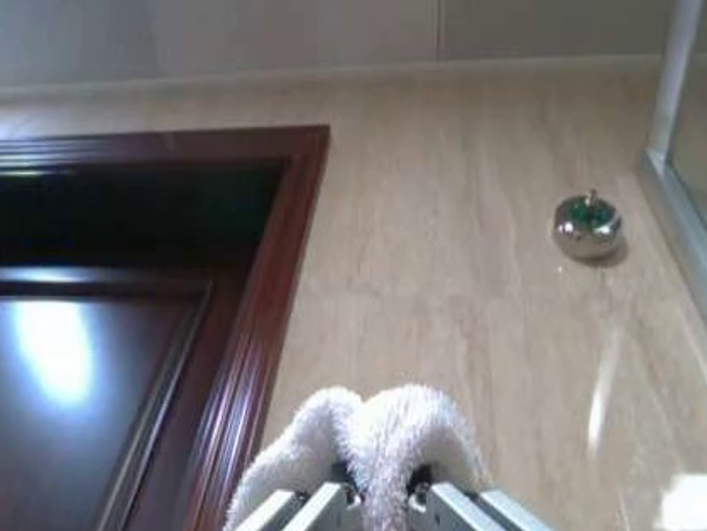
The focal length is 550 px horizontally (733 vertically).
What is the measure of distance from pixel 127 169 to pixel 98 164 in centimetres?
5.5

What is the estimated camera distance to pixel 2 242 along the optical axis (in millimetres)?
1085

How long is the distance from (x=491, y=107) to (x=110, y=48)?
0.844 m

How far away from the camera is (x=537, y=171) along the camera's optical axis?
0.905 meters

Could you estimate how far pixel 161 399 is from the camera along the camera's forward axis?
2.577 ft

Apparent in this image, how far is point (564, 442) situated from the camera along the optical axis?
1.867 ft

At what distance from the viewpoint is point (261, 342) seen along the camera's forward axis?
2.206ft

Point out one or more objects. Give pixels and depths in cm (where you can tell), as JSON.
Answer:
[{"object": "round metal fitting", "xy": [587, 224], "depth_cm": 75.1}, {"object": "towel", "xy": [371, 435]}]

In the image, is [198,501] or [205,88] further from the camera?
[205,88]

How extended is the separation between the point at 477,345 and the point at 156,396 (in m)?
0.459

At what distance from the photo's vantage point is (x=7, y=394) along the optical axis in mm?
826

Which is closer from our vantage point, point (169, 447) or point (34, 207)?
point (169, 447)

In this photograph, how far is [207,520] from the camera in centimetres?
51.7

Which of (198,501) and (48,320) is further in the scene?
(48,320)

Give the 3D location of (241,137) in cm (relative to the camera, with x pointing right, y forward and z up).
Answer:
(-21.2, 104.0, 17.9)

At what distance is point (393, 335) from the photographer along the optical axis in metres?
0.687

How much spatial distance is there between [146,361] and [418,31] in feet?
2.404

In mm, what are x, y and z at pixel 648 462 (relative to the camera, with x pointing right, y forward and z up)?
(294, 544, -148)
